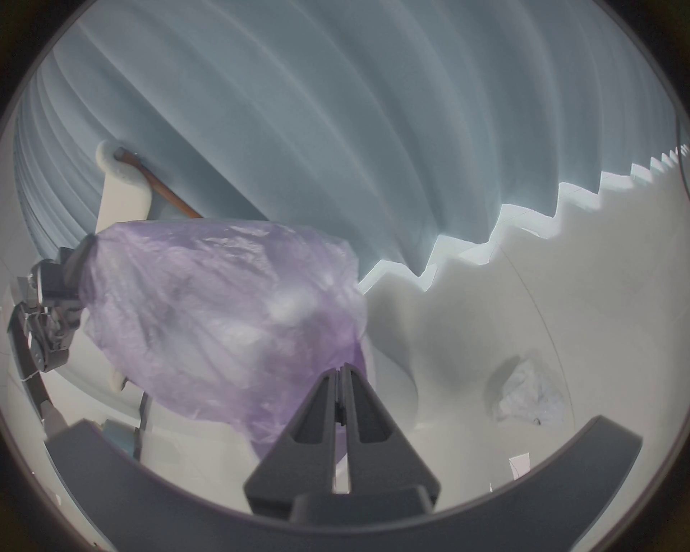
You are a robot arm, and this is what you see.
Compared with the point at (433,311), is the point at (206,147) farther from the camera?
No
the point at (504,216) further than 19 centimeters from cam
Yes
From the camera, how far is the point at (180,207)? A rough figure will do.
I'd say 33 centimeters.
Camera-to-point at (515,237) range? A rough figure will do.
It's about 34 centimeters away.
Quick one: depth of the point at (497,340)? A rough figure will do.
About 28 centimeters from the camera.
If you stretched a string from the point at (497,340) straight to the point at (396,297), how long would it be? A rough figure will do.
It's about 25 centimeters.
